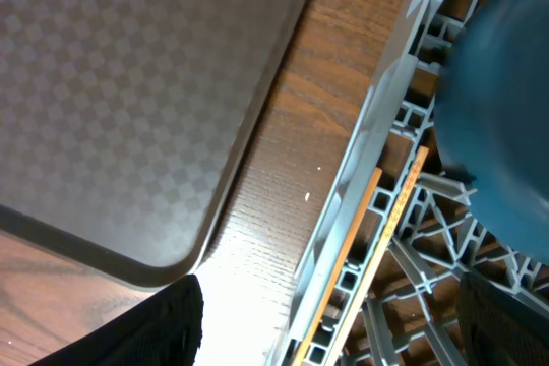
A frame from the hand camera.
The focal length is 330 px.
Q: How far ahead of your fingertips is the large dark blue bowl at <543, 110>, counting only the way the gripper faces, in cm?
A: Approximately 9.0 centimeters.
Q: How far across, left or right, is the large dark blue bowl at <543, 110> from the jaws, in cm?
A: I'd say 10.9 centimeters right.
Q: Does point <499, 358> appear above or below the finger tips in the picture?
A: Point <499, 358> appears below the finger tips in the picture.
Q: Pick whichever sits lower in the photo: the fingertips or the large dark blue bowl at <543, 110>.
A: In the photo, the fingertips appear lower than the large dark blue bowl at <543, 110>.
